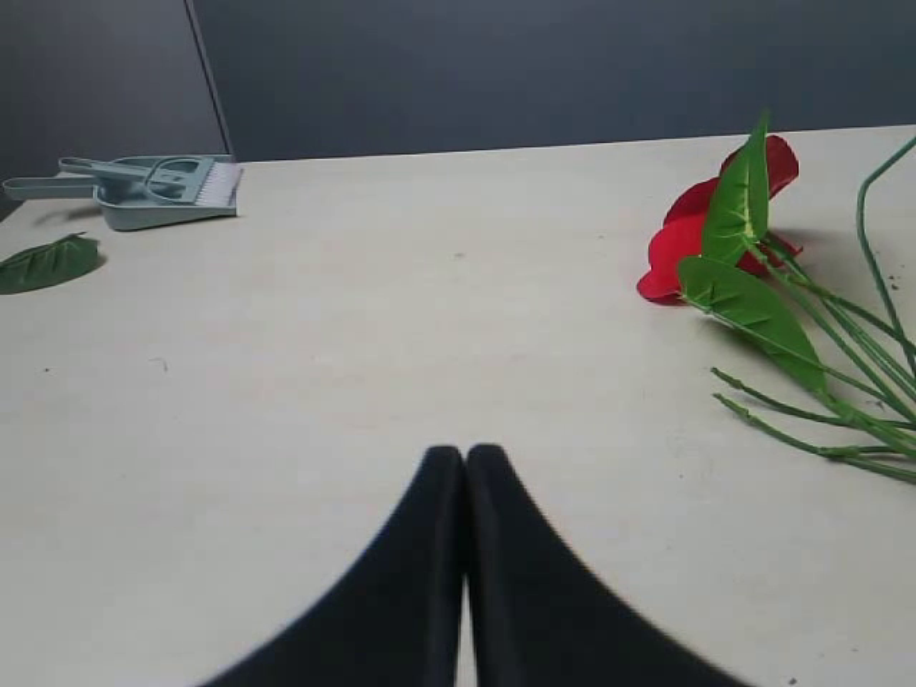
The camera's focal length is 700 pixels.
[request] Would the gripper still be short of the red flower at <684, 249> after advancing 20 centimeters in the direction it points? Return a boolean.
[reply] true
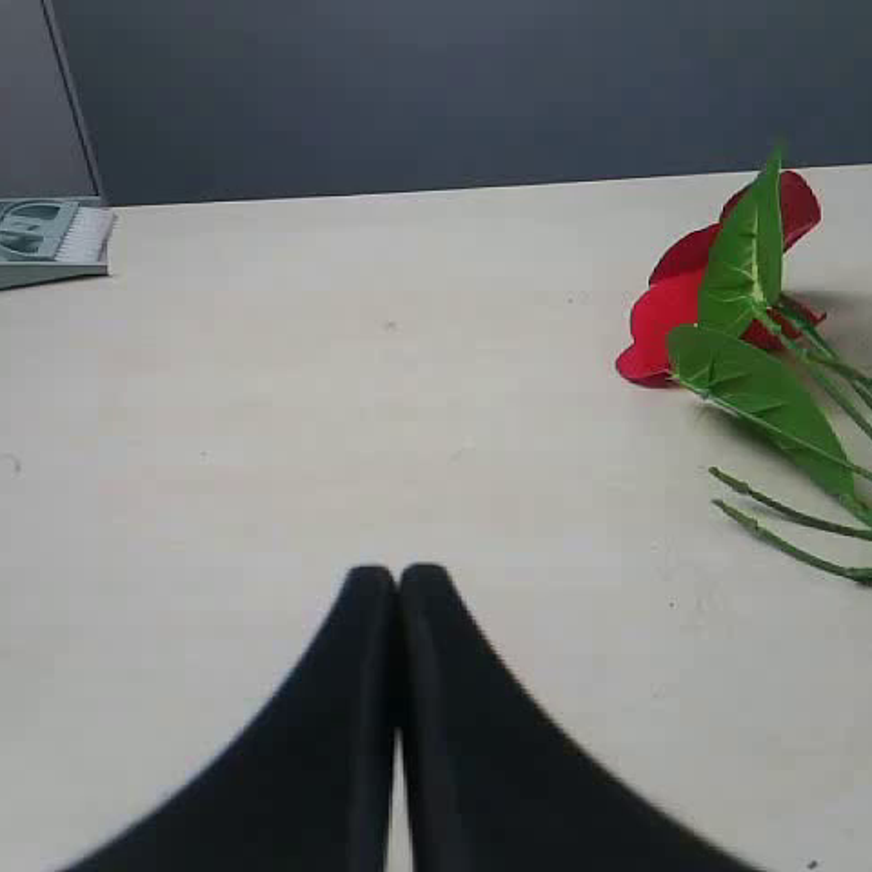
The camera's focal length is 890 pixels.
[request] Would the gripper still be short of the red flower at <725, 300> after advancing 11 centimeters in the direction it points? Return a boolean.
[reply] true
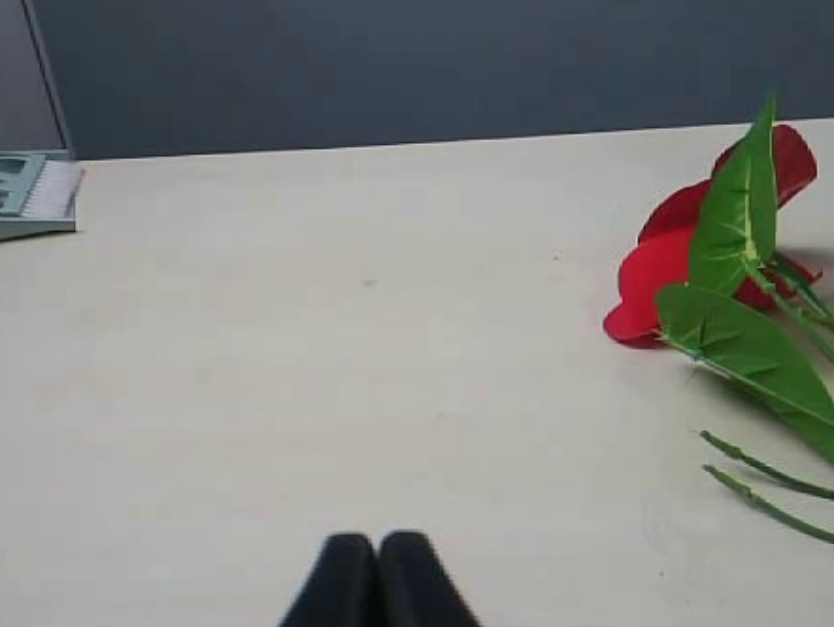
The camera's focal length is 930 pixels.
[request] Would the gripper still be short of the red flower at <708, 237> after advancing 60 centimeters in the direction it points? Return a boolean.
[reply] false
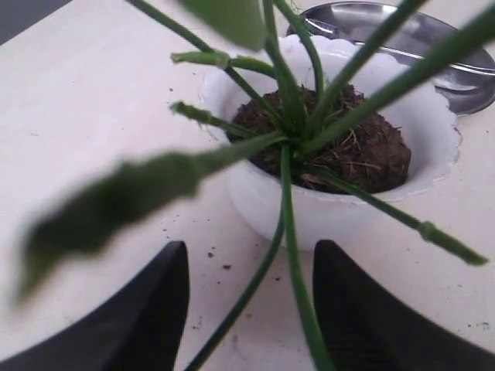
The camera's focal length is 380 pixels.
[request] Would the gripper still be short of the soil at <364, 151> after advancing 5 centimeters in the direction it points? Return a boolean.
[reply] true
